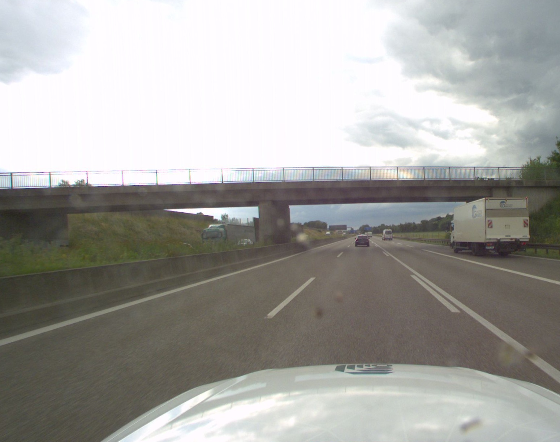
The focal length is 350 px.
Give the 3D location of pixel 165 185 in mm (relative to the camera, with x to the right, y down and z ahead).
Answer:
(-8581, -2726, 30669)

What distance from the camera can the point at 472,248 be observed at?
20.6m

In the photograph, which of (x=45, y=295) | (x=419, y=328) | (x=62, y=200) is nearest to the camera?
(x=419, y=328)

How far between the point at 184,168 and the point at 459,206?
2074cm

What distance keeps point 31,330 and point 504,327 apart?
781 centimetres

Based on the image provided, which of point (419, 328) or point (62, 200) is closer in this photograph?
point (419, 328)

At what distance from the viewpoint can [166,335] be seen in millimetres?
6035

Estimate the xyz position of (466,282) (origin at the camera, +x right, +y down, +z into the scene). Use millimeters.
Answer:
(5454, 1773, 9315)

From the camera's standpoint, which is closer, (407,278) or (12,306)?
(12,306)

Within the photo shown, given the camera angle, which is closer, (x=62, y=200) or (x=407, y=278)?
(x=407, y=278)

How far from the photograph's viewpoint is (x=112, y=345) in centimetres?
571

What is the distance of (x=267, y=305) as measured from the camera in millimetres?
8000

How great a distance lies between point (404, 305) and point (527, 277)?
587 centimetres

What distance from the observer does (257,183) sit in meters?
30.4

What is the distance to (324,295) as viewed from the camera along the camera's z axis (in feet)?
28.5

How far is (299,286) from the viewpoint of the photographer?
10500mm

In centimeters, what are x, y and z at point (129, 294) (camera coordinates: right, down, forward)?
(-369, 188, 1011)

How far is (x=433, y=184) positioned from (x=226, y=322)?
27.7 meters

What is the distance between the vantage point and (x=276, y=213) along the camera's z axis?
1287 inches

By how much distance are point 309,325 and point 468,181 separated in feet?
96.5

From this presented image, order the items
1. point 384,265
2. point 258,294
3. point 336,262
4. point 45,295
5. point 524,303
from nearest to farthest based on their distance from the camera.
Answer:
point 524,303
point 45,295
point 258,294
point 384,265
point 336,262

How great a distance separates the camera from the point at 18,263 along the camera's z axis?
27.1ft

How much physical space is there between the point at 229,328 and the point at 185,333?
670 millimetres
